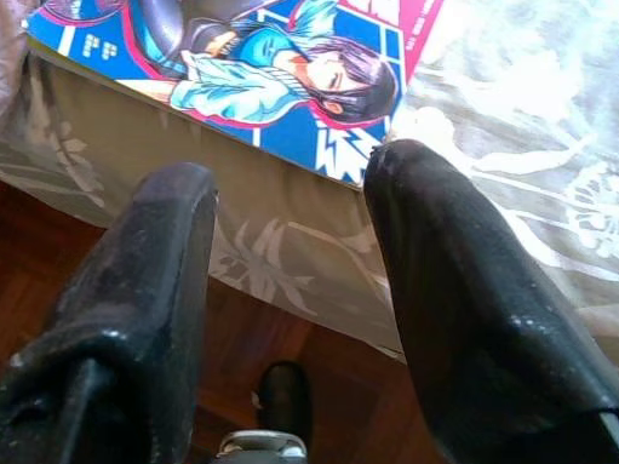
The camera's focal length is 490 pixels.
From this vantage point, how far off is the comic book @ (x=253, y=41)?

~28.1 cm

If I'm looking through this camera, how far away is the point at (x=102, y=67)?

~26.9 cm

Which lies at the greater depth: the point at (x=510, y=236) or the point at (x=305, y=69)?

The point at (x=305, y=69)

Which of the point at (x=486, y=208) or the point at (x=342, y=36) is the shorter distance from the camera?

The point at (x=486, y=208)

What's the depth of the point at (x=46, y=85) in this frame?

~29.6 cm

